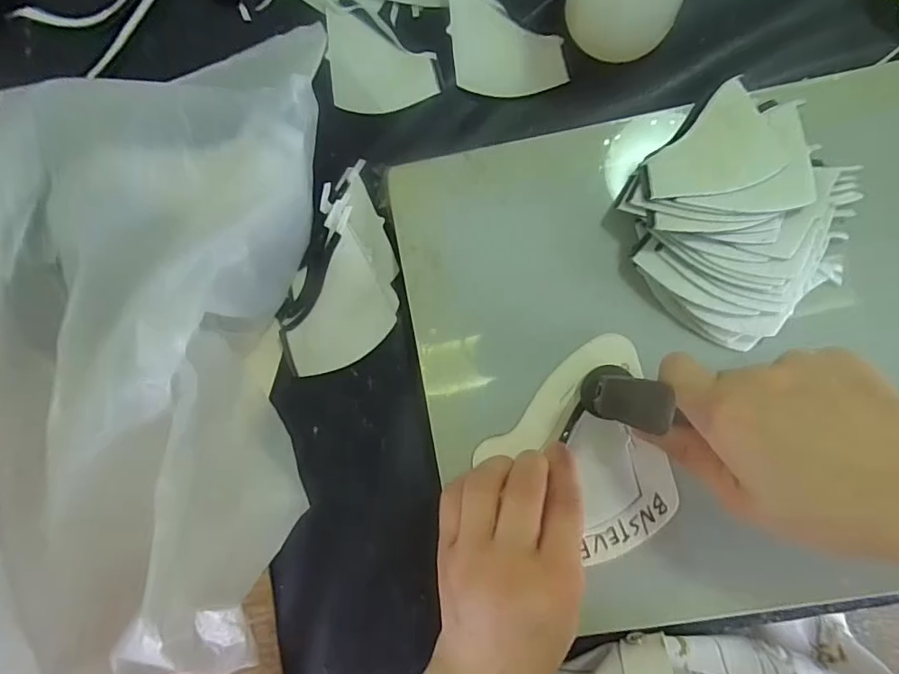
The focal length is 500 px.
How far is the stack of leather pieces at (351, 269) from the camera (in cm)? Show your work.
Edge pixels: (360, 175), (300, 376)
Real span ~ 13.0 cm
Span in pixels = sqrt((360 - 300)**2 + (376 - 175)**2) = 210 px
Depth = focal length * real span / span in pixels = 500 * 13.0 / 210 = 31.0 cm
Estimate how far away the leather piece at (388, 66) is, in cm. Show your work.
Edge pixels: (327, 59), (434, 59)
Real span ~ 6.9 cm
Span in pixels = 434 - 327 = 107 px
Depth = focal length * real span / span in pixels = 500 * 6.9 / 107 = 32.2 cm
